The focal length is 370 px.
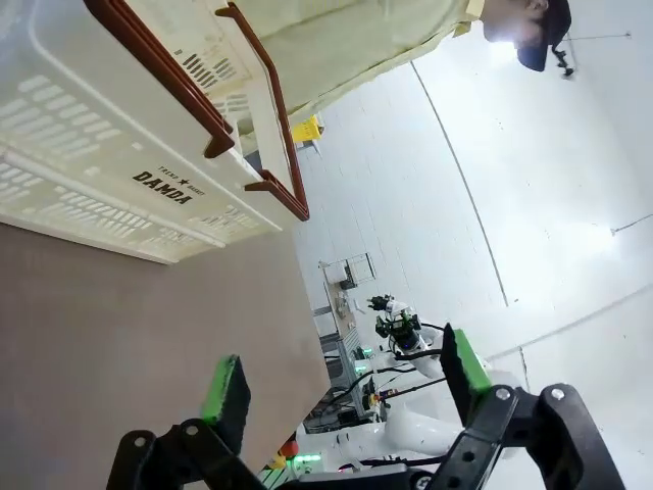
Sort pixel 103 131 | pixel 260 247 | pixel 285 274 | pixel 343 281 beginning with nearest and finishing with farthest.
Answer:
1. pixel 103 131
2. pixel 260 247
3. pixel 285 274
4. pixel 343 281

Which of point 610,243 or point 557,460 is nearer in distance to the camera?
point 557,460

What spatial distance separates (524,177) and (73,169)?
479.7 centimetres

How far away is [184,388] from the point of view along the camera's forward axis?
41.8 centimetres

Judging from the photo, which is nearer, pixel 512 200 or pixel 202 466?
pixel 202 466

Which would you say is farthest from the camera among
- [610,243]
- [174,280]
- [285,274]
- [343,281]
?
[610,243]

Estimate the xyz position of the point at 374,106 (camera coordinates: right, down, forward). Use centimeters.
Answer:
(62.8, -192.6, 466.4)

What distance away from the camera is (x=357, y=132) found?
4701mm

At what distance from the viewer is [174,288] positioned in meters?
0.473

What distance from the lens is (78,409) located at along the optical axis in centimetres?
24.5

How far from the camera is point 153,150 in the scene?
0.719 ft

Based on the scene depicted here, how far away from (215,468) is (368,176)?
4699 mm

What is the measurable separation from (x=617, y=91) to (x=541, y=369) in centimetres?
396.6

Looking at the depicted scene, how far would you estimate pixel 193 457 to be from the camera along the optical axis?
0.086 m

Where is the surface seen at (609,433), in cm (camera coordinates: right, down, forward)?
(324.8, 209.9, 299.3)

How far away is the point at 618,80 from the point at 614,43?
628 millimetres

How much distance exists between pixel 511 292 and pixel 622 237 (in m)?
1.764

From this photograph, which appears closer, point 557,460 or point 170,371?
point 557,460

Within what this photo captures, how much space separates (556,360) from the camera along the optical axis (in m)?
3.917

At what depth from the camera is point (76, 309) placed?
0.285 metres

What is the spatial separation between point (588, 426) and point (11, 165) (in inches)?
11.76

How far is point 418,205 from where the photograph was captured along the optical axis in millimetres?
4475

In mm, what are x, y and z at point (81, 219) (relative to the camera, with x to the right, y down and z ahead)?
(-215, -27, 272)
